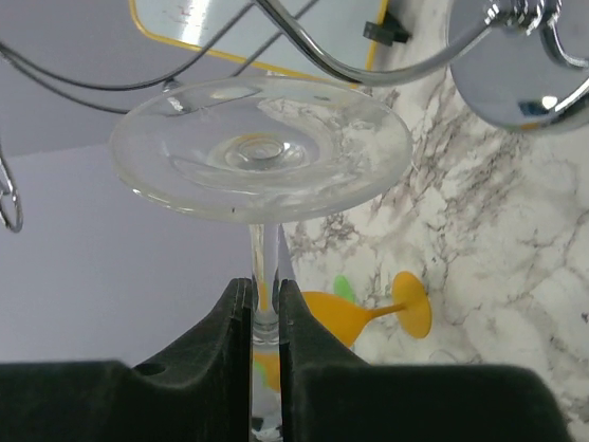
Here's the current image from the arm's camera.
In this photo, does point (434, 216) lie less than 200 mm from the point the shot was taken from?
no
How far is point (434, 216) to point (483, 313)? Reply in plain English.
Going straight from point (434, 216) to point (483, 313) covers 99 mm.
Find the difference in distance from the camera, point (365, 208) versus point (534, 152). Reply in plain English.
Measured from the camera, point (365, 208) sits behind point (534, 152) by 252 mm.
